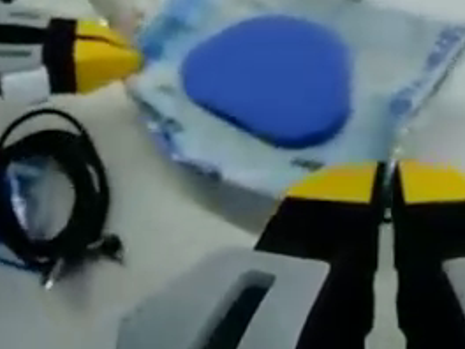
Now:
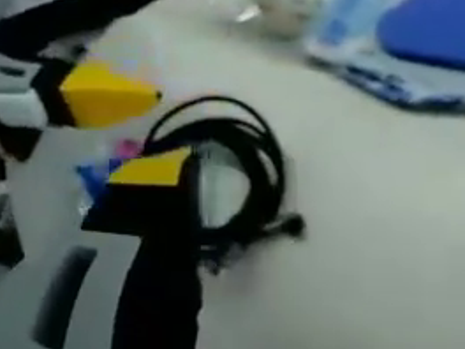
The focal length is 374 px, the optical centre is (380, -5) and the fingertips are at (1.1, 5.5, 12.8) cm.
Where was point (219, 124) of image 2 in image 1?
[55, 136]
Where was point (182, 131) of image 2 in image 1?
[25, 141]
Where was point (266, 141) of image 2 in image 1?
[94, 158]
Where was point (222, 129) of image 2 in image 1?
[58, 142]
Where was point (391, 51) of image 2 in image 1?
[188, 91]
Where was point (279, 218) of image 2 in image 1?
[101, 238]
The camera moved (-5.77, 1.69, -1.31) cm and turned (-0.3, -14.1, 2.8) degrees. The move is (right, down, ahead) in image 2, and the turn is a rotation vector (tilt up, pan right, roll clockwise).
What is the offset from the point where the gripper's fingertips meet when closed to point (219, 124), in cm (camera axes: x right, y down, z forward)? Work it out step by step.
Match in image 1: (55, 136)
Lens distortion: too large to triangulate
Depth ≈ 23.1 cm
Right of the camera ≈ -11.2 cm
Down from the camera ≈ 8.9 cm
Offset = (right, down, depth) − fingertips = (-11.2, 8.9, 23.1) − (1.1, 5.5, 12.8) = (-12.3, 3.4, 10.3) cm
Between the fingers? no
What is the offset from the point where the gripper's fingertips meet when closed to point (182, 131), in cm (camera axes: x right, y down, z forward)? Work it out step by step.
Match in image 1: (25, 141)
Lens distortion: too large to triangulate
Depth ≈ 21.9 cm
Right of the camera ≈ -13.6 cm
Down from the camera ≈ 9.3 cm
Offset = (right, down, depth) − fingertips = (-13.6, 9.3, 21.9) − (1.1, 5.5, 12.8) = (-14.7, 3.8, 9.1) cm
Between the fingers? no
